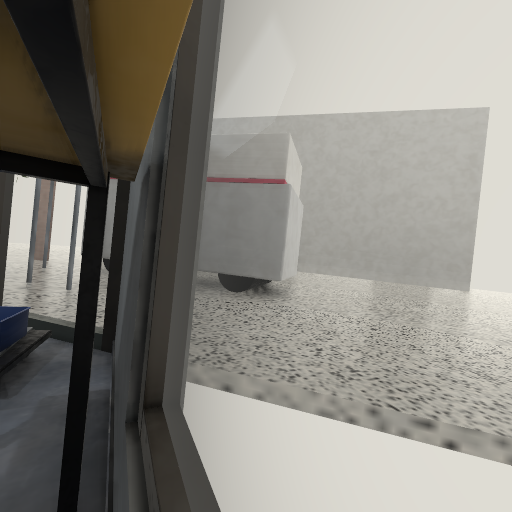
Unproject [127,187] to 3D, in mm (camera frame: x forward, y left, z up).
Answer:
(1471, 689, 367)

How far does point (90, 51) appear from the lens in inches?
7.24

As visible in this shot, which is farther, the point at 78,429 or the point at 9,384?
the point at 9,384

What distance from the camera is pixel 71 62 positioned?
0.163 meters

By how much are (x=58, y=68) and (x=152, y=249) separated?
0.335 meters

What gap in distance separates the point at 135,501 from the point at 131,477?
39 millimetres

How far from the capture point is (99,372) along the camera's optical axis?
126.0 cm

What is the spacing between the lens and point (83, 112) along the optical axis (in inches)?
8.97

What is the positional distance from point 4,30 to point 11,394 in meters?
1.301

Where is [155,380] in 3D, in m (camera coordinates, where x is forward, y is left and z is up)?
(0.449, 0.164, -0.204)

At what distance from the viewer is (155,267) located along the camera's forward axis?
0.455 m

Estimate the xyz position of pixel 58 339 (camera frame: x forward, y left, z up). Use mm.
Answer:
(1591, 1146, -484)

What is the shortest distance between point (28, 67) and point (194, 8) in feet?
1.097

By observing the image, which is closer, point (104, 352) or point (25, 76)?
point (25, 76)

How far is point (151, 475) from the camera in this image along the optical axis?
33.2 centimetres

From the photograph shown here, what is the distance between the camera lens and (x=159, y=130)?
477 millimetres

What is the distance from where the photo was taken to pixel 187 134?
45.0 centimetres

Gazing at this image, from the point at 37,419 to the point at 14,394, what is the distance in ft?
0.729

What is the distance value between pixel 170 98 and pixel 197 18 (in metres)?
0.129

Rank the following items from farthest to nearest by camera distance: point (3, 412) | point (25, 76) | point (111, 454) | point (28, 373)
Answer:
point (28, 373), point (3, 412), point (111, 454), point (25, 76)

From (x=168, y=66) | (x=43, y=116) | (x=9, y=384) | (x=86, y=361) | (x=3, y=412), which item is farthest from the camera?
(x=9, y=384)

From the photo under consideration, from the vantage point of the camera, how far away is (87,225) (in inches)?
21.68

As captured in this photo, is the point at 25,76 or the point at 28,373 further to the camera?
the point at 28,373
